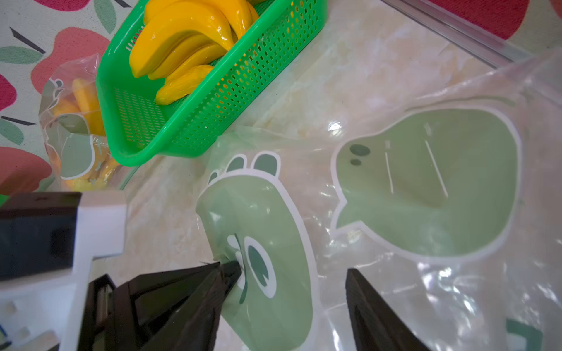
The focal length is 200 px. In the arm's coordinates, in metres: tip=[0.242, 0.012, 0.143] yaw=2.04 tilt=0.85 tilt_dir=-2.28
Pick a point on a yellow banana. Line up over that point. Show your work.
Yellow banana: pixel (186, 17)
Going straight down, the gripper lands at: (331, 257)
Offset right in the image ≈ -0.157 m
Offset up in the image ≈ 0.285 m
Image right, in the arm's axes = (cos(yaw), sin(yaw)) = (cos(2.04), sin(2.04)) = (-0.452, 0.892)
Image up, in the arm's axes = (-sin(yaw), cos(yaw)) = (-0.892, -0.452)
Move = offset right · image right + offset up · image up = -0.157 · (-0.452, 0.892) + 0.285 · (-0.892, -0.452) = (-0.183, -0.269) m
Target = tip + move = (0.242, 0.012) + (-0.183, -0.269) = (0.059, -0.257) m
Length of the move = √((-0.183)² + (-0.269)²) = 0.325 m
Already lined up (within 0.02 m)? 0.325 ≥ 0.02, so no
